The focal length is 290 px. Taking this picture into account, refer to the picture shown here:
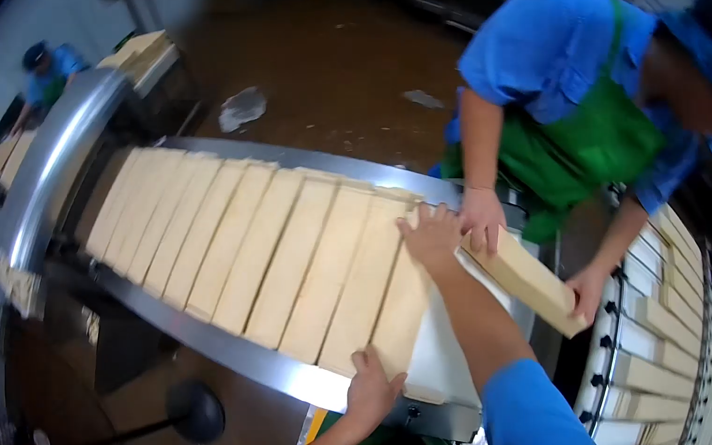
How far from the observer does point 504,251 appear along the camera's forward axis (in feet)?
1.668

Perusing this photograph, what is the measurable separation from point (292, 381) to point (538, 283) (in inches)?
20.68

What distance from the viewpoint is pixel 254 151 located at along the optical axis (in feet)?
2.345

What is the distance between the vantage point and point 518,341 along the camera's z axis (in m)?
0.287

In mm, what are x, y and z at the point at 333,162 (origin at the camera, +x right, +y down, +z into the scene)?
(-53, -142, 676)

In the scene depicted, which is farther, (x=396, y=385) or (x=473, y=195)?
(x=473, y=195)

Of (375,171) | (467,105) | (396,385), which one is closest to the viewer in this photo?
(396,385)

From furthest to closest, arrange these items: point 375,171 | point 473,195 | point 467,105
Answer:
point 375,171, point 473,195, point 467,105

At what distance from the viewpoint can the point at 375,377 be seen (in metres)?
0.412

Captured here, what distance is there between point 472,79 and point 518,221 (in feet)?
1.119

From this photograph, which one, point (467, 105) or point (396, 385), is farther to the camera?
point (467, 105)

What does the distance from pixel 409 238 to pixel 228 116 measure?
6.131 ft

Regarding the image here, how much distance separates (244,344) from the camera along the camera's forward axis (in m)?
0.508

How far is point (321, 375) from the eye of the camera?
0.472 m

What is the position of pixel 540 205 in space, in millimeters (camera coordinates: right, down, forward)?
(513, -62, 690)

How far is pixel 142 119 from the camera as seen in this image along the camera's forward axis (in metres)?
1.237

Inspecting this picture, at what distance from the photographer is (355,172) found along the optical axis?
0.645 m

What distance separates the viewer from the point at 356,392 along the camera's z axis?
397 millimetres

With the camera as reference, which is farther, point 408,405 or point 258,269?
point 258,269

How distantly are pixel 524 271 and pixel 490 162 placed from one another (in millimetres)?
228

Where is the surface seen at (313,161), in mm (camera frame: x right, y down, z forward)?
(-102, -149, 680)

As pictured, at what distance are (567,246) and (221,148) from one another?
7.662ft

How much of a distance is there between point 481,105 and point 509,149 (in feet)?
0.424
